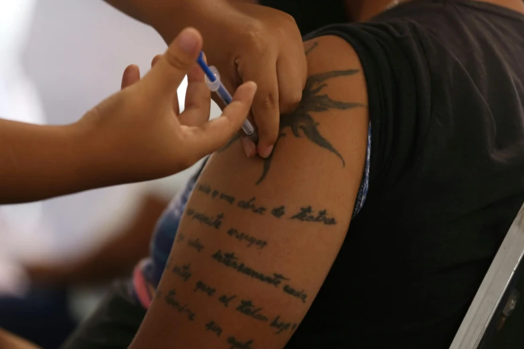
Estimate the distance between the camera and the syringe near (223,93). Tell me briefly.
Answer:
Roughly 18.0 inches.
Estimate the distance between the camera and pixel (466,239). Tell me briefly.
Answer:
Roughly 20.0 inches.
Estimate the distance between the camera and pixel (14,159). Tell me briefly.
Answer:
Roughly 14.7 inches.
